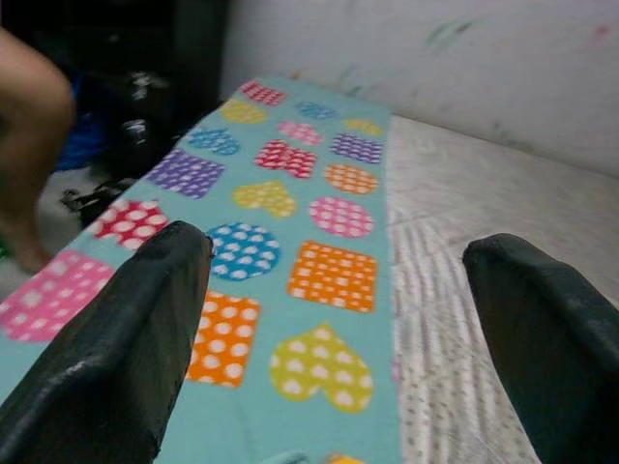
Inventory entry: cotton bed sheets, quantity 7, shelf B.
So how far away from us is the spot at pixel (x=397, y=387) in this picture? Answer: That's 48.4 cm.
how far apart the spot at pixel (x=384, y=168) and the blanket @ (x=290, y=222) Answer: The distance is about 36.5 cm.
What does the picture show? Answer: It shows a gripper's two dark fingers above a turquoise fabric with bright polka-dot shapes, next to a pale patterned fabric and a wall.
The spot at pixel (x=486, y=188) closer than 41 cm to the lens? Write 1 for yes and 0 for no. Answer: 0
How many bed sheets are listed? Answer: 7 bed sheets
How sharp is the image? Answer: The image is rather soft and blurry, especially in the background.
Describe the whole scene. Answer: Two dark gripper fingers reach in from the bottom corners over a flat surface covered with a turquoise fabric printed with colourful polka-dot hearts, circles and squares. Beside it on the right is a pale, wrinkled, patterned fabric, with a marked whitish wall behind. At the left edge, part of a person's bare limb is visible near a dark, cluttered area.
